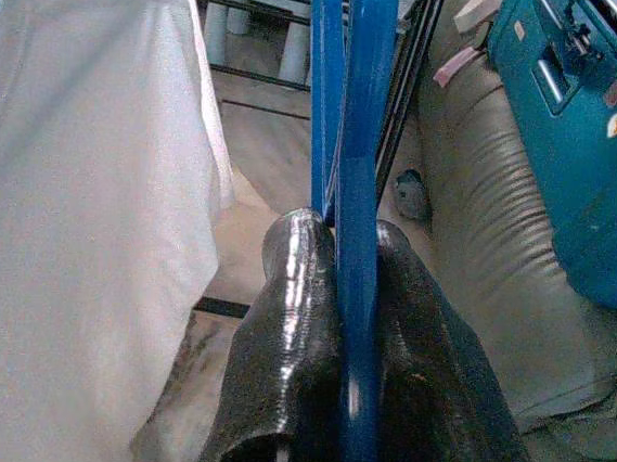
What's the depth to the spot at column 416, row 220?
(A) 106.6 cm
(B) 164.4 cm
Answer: (A) 106.6 cm
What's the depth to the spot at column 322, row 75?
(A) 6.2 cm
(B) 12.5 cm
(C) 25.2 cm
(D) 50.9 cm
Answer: (B) 12.5 cm
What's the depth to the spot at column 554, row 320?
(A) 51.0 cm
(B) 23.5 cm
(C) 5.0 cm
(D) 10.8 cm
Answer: (A) 51.0 cm
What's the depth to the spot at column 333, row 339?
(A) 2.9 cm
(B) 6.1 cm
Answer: (B) 6.1 cm
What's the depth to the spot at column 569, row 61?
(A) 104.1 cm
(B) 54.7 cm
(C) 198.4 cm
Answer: (B) 54.7 cm
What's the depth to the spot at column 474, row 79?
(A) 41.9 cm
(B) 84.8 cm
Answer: (B) 84.8 cm
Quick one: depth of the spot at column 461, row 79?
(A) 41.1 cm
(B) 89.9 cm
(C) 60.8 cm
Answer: (B) 89.9 cm
